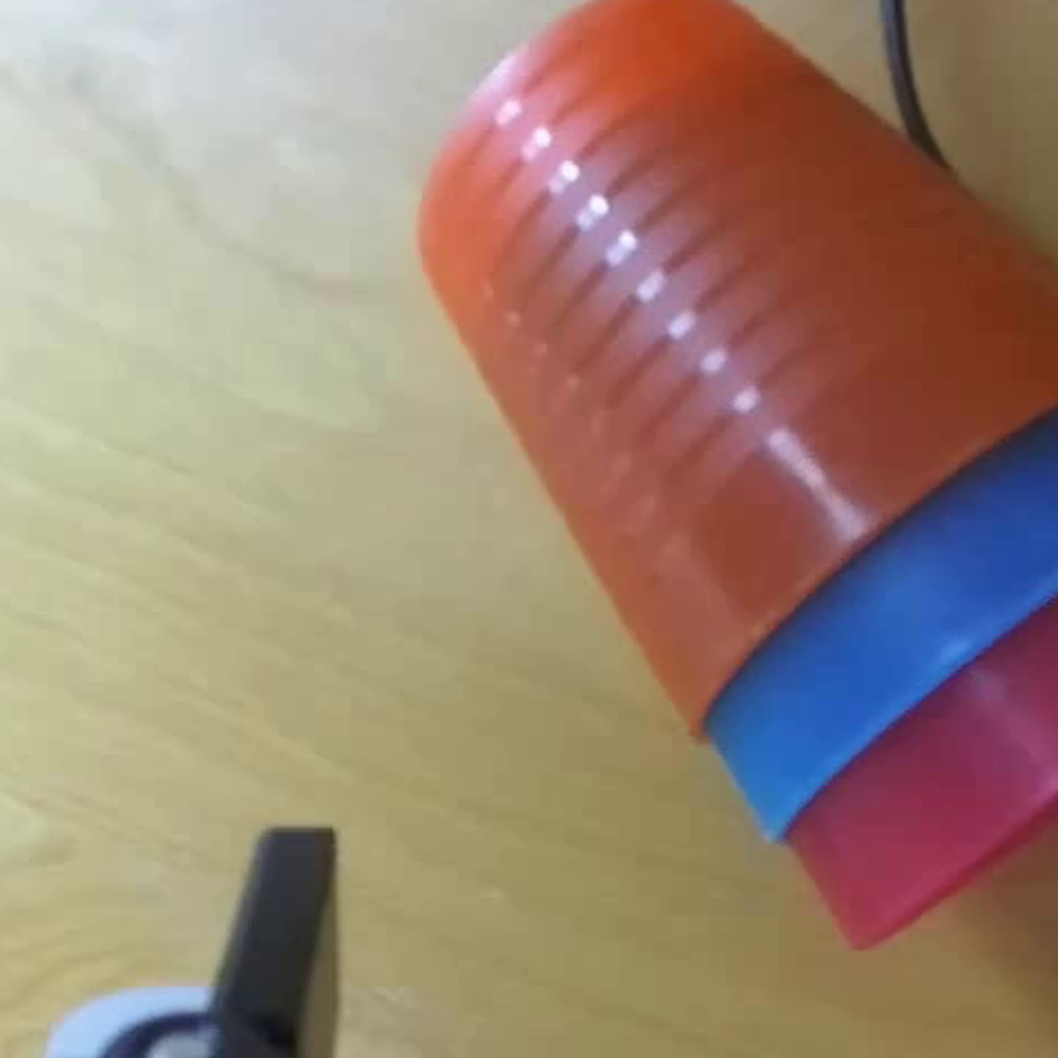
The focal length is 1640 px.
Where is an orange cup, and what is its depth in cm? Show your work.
Position in the image: (771, 331)
Edges: (528, 453), (905, 146)
Size in the image = sqrt((905 - 528)^2 + (453 - 146)^2) = 486 px
True size ≈ 6.0 cm
Distance = focal length * true size / size in the image = 1640 * 6.0 / 486 = 20.2 cm
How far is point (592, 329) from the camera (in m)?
0.204
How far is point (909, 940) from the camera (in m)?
0.258
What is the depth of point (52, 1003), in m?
0.330
